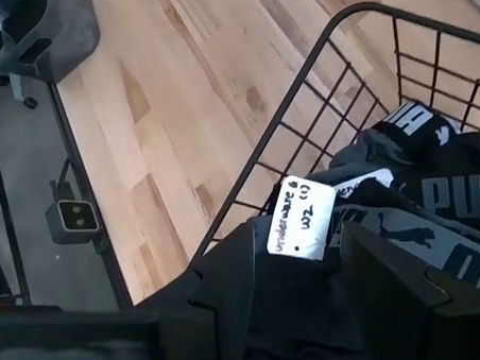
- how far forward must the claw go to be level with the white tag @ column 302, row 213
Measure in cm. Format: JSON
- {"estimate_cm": 9.5}
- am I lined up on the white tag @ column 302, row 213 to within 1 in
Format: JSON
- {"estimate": false}
